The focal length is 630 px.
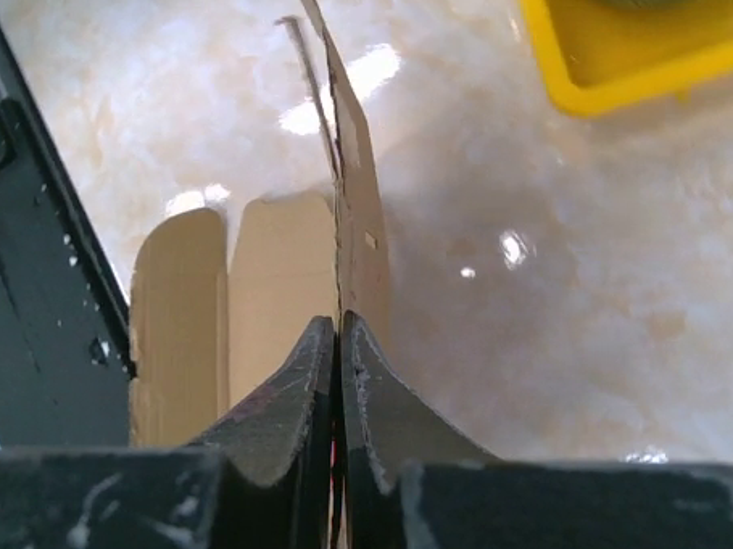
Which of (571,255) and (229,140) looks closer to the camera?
(571,255)

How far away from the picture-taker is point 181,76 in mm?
419

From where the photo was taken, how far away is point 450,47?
0.365 meters

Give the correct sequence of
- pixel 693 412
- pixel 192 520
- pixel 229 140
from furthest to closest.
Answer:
pixel 229 140
pixel 693 412
pixel 192 520

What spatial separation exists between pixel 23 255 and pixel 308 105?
235mm

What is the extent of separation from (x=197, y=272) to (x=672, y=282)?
0.896ft

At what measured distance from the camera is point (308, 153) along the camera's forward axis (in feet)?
1.275

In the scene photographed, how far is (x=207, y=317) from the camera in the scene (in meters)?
0.385

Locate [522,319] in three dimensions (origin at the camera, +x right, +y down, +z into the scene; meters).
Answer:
(0.085, 0.024, 0.347)

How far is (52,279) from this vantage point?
437mm

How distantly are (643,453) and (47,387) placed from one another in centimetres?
37.5

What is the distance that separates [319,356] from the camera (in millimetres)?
115

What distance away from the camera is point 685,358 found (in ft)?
1.057

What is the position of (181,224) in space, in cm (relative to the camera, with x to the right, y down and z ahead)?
(-12.1, -3.3, 41.0)

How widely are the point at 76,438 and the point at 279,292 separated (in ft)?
0.579

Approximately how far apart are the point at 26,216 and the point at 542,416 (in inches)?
14.73

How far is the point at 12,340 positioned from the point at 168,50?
232mm

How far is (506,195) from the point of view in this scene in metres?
0.352

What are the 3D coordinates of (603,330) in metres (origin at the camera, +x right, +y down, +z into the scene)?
(0.124, 0.029, 0.334)

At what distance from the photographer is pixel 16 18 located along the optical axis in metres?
0.465

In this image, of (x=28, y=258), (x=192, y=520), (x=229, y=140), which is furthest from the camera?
(x=28, y=258)

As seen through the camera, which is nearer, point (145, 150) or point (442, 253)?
point (442, 253)
